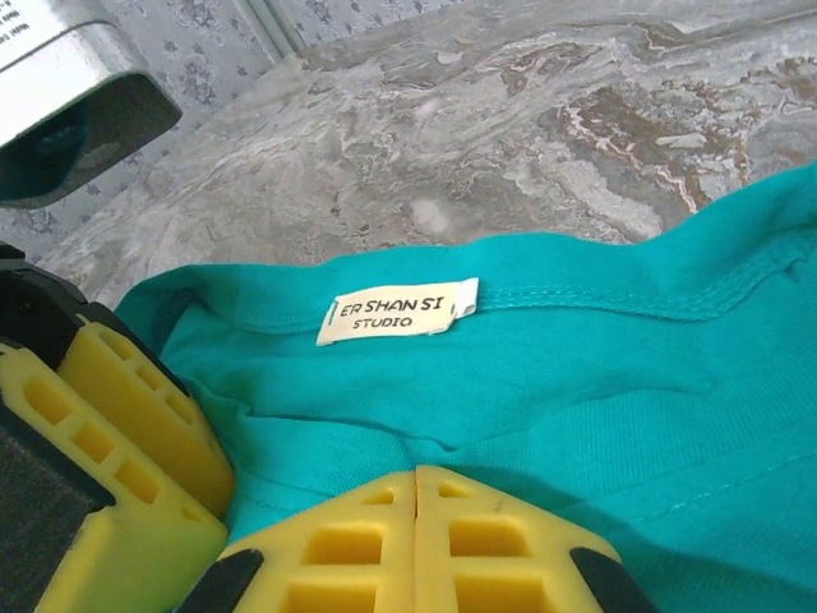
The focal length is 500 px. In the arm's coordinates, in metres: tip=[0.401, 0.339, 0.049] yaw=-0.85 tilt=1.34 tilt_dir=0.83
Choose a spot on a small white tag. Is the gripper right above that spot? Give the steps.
Small white tag: pixel (389, 309)
Spot straight below the gripper: (471, 554)
Offset right in the picture ~ -0.003 m
Offset up in the picture ~ 0.049 m
Picture right, in the arm's axes = (cos(yaw), sin(yaw)) = (cos(-0.85), sin(-0.85)) = (0.660, -0.751)
Picture up, in the arm's axes = (-sin(yaw), cos(yaw)) = (0.751, 0.660)
Move = offset right * picture right + offset up * picture up = -0.003 * (0.660, -0.751) + 0.049 * (0.751, 0.660) = (0.035, 0.035) m
New position = tip + move = (0.401, 0.339) + (0.035, 0.035) = (0.436, 0.374) m
Distance to move = sqrt(0.035**2 + 0.035**2) = 0.049 m
Lined up (within 0.02 m)? 0.049 >= 0.02, so no
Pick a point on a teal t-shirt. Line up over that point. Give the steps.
Teal t-shirt: pixel (628, 388)
Spot straight below the gripper: (471, 554)
Offset right in the picture ~ 0.044 m
Offset up in the picture ~ 0.016 m
Picture right, in the arm's axes = (cos(yaw), sin(yaw)) = (cos(-0.85), sin(-0.85)) = (0.660, -0.751)
Picture up, in the arm's axes = (-sin(yaw), cos(yaw)) = (0.751, 0.660)
Move = offset right * picture right + offset up * picture up = 0.044 * (0.660, -0.751) + 0.016 * (0.751, 0.660) = (0.041, -0.022) m
New position = tip + move = (0.401, 0.339) + (0.041, -0.022) = (0.442, 0.317) m
Distance to move = sqrt(0.041**2 + (-0.022)**2) = 0.047 m
Lined up before the move (within 0.02 m)? 0.047 >= 0.02, so no
